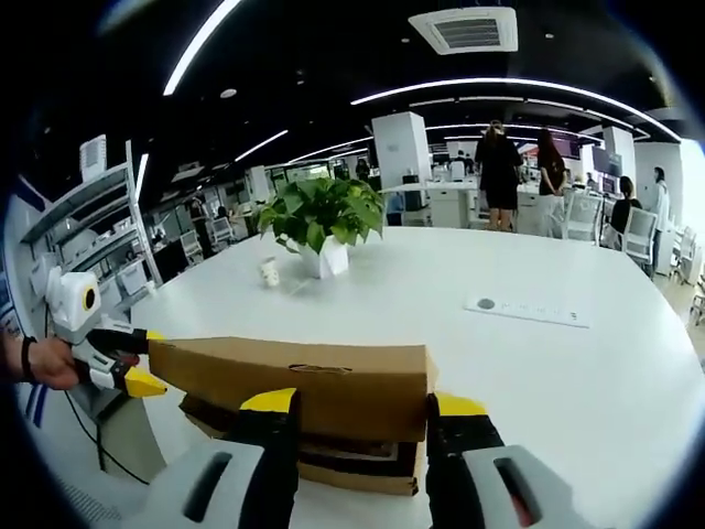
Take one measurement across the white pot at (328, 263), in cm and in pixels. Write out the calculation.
True size: about 13.4 cm
Edge pixels: (304, 264), (346, 251)
Apparent size = sqrt((346 - 304)^2 + (264 - 251)^2) = 44 px
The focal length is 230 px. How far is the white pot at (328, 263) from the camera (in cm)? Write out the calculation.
Depth = focal length * true size / apparent size = 230 * 13.4 / 44 = 70.0 cm
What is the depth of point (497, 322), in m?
0.390
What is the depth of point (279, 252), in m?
1.071
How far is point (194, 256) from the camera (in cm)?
409.9
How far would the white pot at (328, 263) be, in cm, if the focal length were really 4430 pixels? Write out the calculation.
Depth = focal length * true size / apparent size = 4430 * 13.4 / 44 = 1349.1 cm
